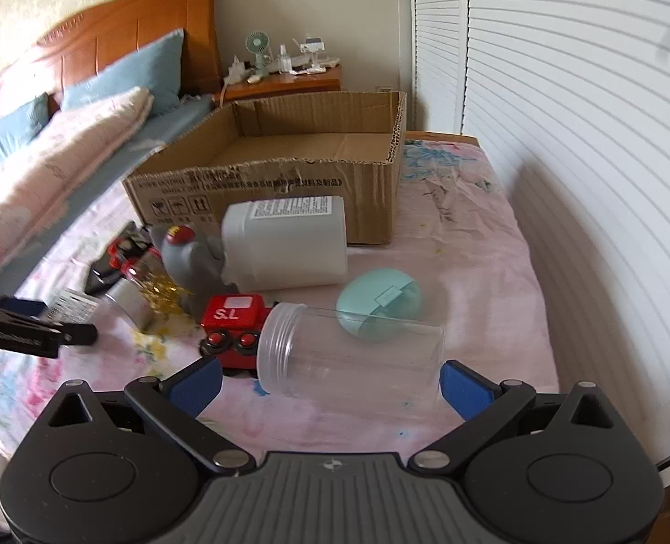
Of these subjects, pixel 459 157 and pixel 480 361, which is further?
pixel 459 157

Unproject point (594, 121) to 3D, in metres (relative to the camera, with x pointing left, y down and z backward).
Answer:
(-0.297, -0.175, -0.275)

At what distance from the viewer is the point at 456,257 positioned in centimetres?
25.9

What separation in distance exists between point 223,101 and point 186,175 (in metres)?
1.040

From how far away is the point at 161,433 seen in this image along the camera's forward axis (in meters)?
0.063

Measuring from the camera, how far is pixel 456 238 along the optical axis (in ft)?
0.911

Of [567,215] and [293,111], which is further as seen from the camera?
[293,111]

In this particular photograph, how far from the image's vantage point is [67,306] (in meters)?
0.263

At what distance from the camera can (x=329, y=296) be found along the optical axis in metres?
0.245

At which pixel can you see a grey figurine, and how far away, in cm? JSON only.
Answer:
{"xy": [191, 260], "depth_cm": 19.8}

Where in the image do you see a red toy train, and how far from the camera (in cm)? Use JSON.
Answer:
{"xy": [232, 322], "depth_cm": 20.1}

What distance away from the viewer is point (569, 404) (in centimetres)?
6.7

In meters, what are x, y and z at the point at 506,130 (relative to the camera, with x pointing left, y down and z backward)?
(-0.306, -0.254, -0.515)

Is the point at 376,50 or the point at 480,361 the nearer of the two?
the point at 480,361

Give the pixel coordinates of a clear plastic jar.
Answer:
[349,349]

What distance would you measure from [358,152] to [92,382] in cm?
36.6

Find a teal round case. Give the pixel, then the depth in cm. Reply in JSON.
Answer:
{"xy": [380, 301], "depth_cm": 21.1}

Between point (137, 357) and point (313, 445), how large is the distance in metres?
0.149

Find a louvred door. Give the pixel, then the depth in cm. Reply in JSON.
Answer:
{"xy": [572, 106], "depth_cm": 31.3}

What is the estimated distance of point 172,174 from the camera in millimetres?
258

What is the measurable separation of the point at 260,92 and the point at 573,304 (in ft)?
3.778

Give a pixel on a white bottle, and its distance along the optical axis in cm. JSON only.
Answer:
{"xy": [289, 248], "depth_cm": 22.5}

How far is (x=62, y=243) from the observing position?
357 millimetres
